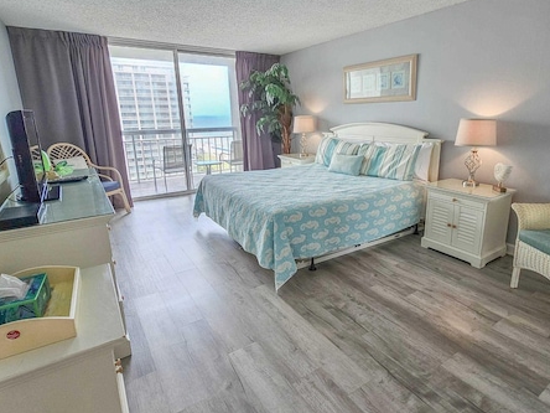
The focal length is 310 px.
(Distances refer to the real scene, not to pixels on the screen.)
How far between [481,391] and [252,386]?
44.4 inches

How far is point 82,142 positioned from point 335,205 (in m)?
3.73

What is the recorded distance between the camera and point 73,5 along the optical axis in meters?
3.05

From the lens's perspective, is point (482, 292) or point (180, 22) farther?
point (180, 22)

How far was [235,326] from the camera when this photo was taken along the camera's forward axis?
2123 mm

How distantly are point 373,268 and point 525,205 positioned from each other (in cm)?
129

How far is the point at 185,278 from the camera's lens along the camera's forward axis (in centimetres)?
277

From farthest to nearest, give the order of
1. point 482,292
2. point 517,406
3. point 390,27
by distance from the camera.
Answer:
point 390,27 → point 482,292 → point 517,406

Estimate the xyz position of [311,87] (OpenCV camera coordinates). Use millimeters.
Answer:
(627, -1972, 4915)

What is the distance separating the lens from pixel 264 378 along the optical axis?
171cm

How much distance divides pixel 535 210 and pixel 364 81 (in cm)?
254

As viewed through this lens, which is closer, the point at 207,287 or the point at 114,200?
the point at 207,287

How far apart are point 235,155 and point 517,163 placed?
15.3 ft

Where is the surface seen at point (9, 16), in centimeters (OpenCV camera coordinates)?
(-276, -202, 349)

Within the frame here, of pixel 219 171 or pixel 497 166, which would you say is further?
pixel 219 171

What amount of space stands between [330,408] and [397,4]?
3.29 m

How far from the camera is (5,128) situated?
2.77 meters

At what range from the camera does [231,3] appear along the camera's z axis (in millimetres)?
2856

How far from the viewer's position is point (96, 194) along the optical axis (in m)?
2.14

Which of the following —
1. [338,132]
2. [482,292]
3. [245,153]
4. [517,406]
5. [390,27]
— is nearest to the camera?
[517,406]

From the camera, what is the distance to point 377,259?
2.85 metres

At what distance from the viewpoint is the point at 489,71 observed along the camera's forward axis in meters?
2.58

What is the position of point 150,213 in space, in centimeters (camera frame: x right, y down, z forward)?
(-167, 7, 457)
